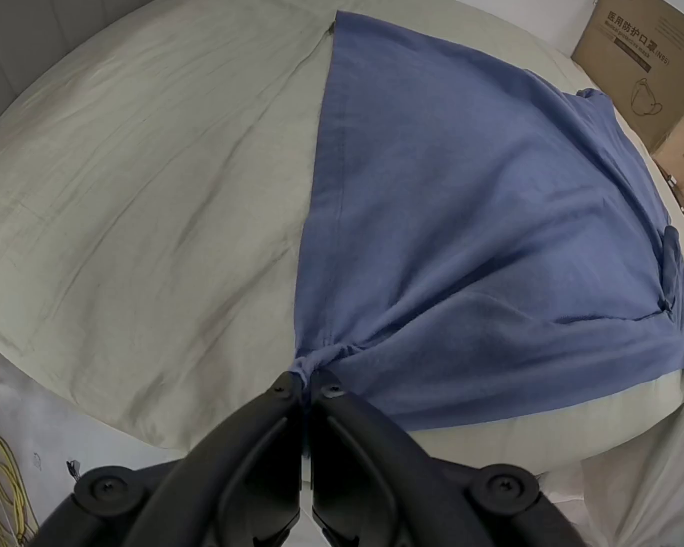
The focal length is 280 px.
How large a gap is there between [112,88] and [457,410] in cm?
43.2

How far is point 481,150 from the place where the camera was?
0.208m

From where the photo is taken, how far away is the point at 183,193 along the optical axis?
0.155 meters

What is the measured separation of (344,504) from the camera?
2.90 inches

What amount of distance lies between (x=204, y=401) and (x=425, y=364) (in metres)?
0.112

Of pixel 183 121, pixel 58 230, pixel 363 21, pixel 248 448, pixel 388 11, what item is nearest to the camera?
pixel 248 448

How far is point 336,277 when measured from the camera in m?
0.153

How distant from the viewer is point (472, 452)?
0.427ft

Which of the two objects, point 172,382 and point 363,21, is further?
point 363,21

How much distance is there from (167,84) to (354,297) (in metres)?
0.277

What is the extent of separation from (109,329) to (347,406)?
130mm

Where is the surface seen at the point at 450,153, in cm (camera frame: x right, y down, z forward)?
(8.7, -9.2, 20.2)

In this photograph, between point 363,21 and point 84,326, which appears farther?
point 363,21

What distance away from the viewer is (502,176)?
20.3 centimetres

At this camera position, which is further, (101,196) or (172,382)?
(101,196)

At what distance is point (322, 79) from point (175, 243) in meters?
0.203

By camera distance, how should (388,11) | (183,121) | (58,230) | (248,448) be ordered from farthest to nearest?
1. (388,11)
2. (183,121)
3. (58,230)
4. (248,448)

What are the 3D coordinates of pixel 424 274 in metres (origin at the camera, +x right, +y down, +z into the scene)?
(0.048, 0.001, 0.161)

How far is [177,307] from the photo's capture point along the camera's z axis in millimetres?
128

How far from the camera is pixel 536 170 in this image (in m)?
0.217

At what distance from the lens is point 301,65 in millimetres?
236

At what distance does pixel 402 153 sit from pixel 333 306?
0.415ft

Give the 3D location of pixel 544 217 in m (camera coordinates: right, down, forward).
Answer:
(0.164, -0.041, 0.189)
